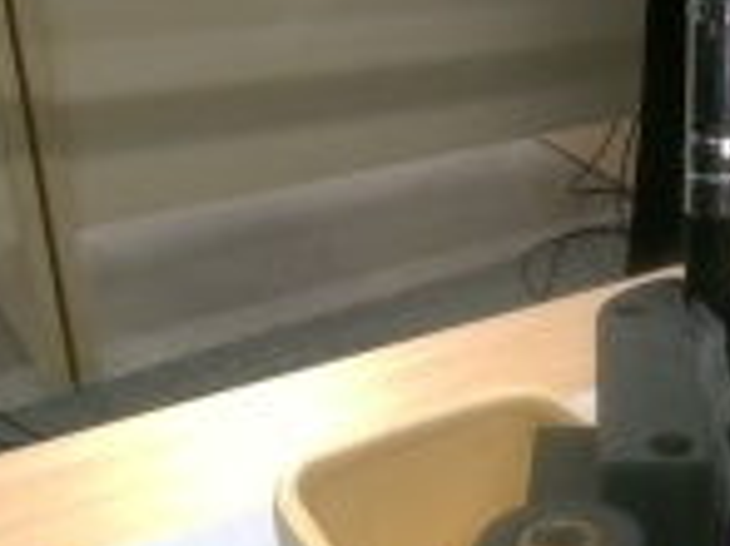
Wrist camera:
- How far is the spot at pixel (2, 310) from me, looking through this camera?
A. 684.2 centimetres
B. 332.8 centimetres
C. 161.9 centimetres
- C
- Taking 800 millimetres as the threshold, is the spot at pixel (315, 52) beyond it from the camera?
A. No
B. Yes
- B
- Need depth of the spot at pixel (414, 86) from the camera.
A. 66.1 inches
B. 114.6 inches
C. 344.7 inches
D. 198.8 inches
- A
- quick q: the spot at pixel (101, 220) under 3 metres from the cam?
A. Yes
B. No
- A
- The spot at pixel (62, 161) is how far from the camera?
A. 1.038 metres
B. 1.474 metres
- B
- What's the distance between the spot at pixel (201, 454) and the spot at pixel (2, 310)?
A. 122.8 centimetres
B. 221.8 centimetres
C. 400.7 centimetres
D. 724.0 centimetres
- A
